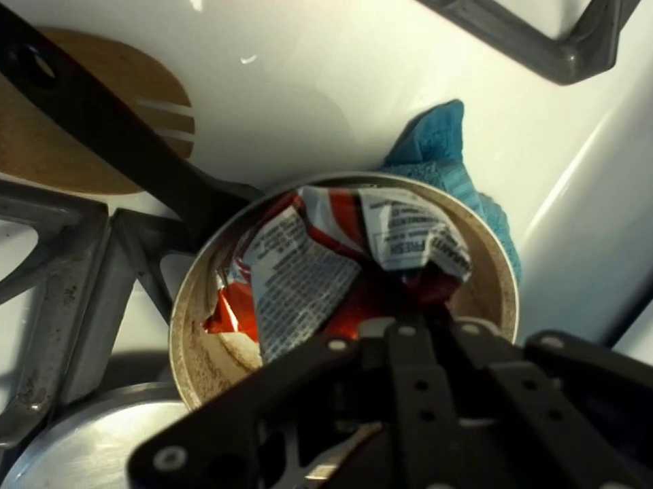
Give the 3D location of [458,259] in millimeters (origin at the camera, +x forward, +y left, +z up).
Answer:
(148, -39, -4)

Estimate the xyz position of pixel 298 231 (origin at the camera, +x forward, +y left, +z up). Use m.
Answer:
(0.165, 0.009, 0.004)

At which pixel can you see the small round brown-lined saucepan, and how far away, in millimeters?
[493, 272], 244 millimeters

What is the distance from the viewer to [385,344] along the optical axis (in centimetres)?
12.3

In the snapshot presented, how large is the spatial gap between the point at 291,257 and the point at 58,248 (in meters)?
0.135

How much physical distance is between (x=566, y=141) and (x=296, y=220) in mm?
255

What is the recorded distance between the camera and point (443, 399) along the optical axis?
93 millimetres

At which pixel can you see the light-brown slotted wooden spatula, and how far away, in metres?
[28,136], 0.202 metres

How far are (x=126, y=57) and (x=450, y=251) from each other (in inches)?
5.94

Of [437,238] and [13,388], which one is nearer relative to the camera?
[437,238]

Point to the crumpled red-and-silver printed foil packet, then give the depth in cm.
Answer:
(306, 278), 16.0 cm

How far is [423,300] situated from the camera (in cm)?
14.5

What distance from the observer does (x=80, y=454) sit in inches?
10.70

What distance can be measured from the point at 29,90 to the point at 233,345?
0.149 meters

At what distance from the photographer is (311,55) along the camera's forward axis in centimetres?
24.7

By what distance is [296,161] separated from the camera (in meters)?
0.276

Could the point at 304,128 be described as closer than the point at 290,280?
No

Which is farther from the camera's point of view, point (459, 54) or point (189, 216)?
point (459, 54)

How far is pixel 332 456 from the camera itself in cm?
11.7

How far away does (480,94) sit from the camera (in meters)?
0.297
